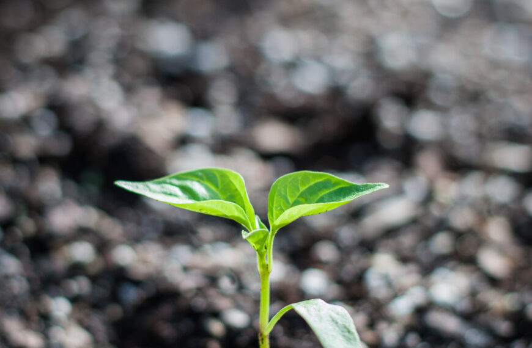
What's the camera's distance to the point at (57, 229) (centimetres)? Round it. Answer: 27 centimetres
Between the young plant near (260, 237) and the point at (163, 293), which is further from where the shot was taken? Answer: the point at (163, 293)
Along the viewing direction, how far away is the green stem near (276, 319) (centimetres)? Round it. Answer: 18 centimetres
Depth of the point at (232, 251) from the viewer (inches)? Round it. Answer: 11 inches
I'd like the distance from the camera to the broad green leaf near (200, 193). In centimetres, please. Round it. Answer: 18 centimetres
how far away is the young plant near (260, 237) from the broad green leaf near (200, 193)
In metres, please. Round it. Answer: 0.02 metres
